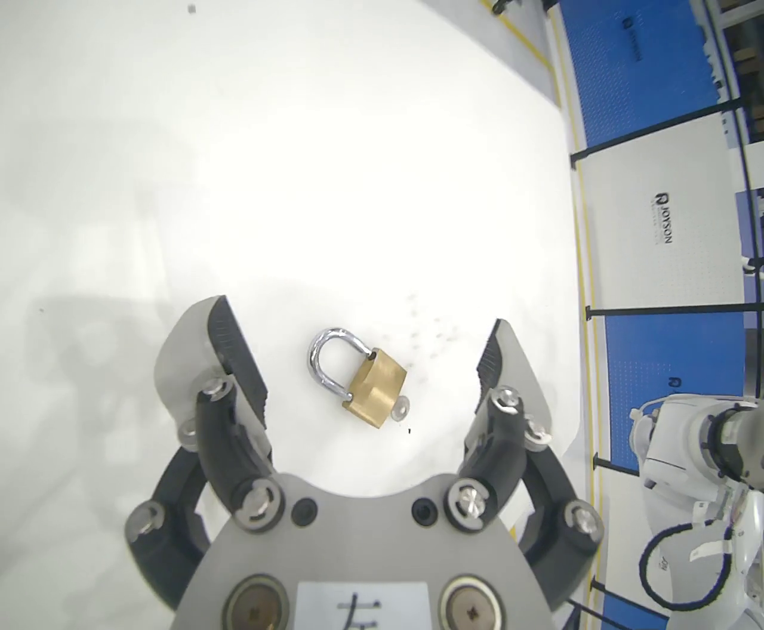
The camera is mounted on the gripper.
The padlock at (372, 397) is approximately 4.2 cm in width.
The camera is separated from the padlock at (372, 397) by 18.3 cm.
As the crow flies, the silver shackle at (332, 333) to the padlock at (372, 397) is 4.8 cm.
The silver shackle at (332, 333) has a depth from the camera of 17.9 cm.
